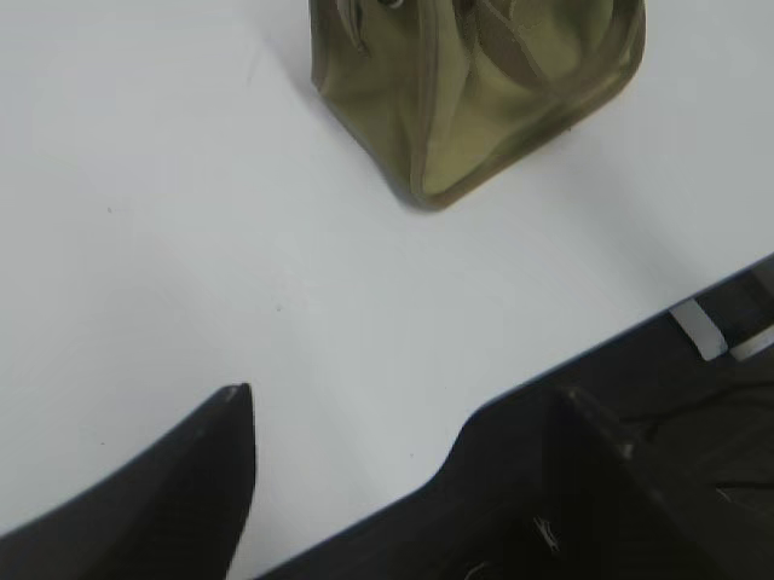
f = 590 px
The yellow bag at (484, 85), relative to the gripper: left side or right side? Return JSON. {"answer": "right"}
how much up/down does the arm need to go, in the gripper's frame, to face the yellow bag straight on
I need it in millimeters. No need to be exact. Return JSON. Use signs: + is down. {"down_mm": -48}
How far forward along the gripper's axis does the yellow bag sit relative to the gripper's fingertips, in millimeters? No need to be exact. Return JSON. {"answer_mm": 271}
